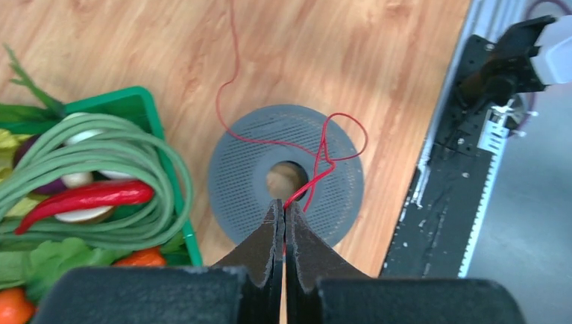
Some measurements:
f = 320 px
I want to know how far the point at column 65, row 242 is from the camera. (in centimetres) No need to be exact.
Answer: Depth: 35 centimetres.
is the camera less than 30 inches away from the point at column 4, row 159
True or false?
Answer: True
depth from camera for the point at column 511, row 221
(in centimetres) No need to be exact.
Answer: It's roughly 51 centimetres from the lens.
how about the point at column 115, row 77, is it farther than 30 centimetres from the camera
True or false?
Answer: True
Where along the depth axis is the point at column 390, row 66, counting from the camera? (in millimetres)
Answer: 518 millimetres, roughly.
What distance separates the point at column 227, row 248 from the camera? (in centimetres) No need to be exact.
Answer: 45 centimetres, roughly.
